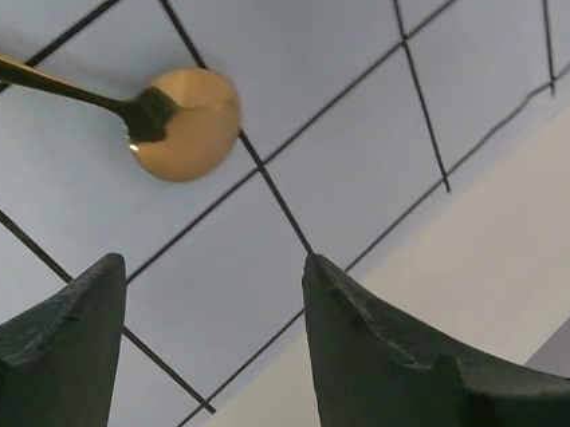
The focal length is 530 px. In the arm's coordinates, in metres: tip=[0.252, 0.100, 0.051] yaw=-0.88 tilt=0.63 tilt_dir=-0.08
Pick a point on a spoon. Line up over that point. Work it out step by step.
Spoon: at (181, 119)
Spot straight below the gripper: (151, 196)
Error right in the image ≈ 0.011 m
Error up in the image ≈ 0.027 m
Image right, in the arm's axes = (cos(yaw), sin(yaw)) = (cos(-0.88), sin(-0.88)) = (0.637, -0.771)
Image up, in the arm's axes = (-sin(yaw), cos(yaw)) = (0.771, 0.637)
Move = error right * image right + error up * image up = 0.011 * (0.637, -0.771) + 0.027 * (0.771, 0.637) = (0.028, 0.009) m
Goal = tip + move = (0.252, 0.100) + (0.028, 0.009) = (0.280, 0.109) m
Length of the move = sqrt(0.028^2 + 0.009^2) = 0.029 m
Lined up to begin with (within 0.02 m)? 0.029 >= 0.02, so no
